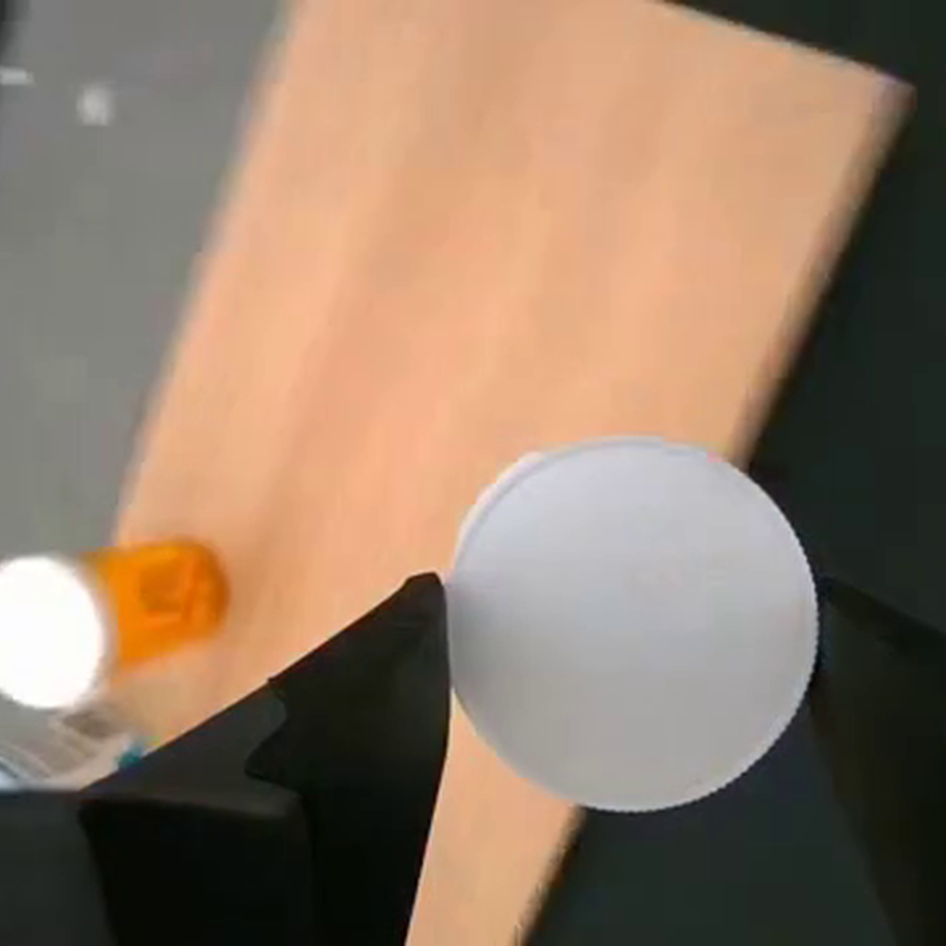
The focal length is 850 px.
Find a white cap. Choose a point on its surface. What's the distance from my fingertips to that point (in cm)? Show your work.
Where the fingertips would meet: pixel (625, 630), depth ≈ 11.0 cm
White cap: pixel (40, 608), depth ≈ 24.1 cm
Ahead = object depth − fingertip depth = 24.1 − 11.0 = 13.1 cm
Right of the fingertips ≈ -15.4 cm
Down from the fingertips ≈ 1.7 cm
Distance = √(ahead² + right² + down²) = √(13.1² + (-15.4)² + 1.7²) = 20.3 cm
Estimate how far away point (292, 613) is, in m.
0.295
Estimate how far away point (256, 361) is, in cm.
29.2
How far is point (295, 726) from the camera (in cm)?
6.8
